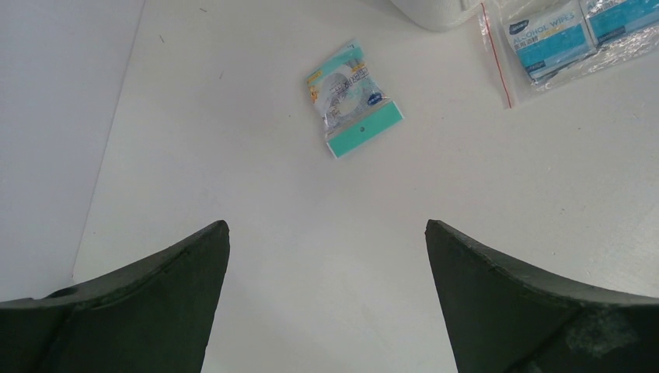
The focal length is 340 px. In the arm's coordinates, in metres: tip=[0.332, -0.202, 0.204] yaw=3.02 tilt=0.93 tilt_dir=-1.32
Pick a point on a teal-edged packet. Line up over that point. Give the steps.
Teal-edged packet: pixel (357, 110)
Spot straight below the gripper: (418, 200)
Offset right in the picture ≈ -0.056 m
Offset up in the picture ≈ 0.087 m
Picture right, in the arm's axes = (cos(yaw), sin(yaw)) = (cos(3.02), sin(3.02)) = (-0.993, 0.121)
Picture up, in the arm's axes = (-sin(yaw), cos(yaw)) = (-0.121, -0.993)
Move = offset right · picture right + offset up · picture up = -0.056 · (-0.993, 0.121) + 0.087 · (-0.121, -0.993) = (0.045, -0.093) m
New position = tip + move = (0.332, -0.202) + (0.045, -0.093) = (0.377, -0.295) m
Length of the move = √(0.045² + (-0.093)²) = 0.103 m
Lined up to begin with (within 0.02 m)? 0.103 ≥ 0.02, so no
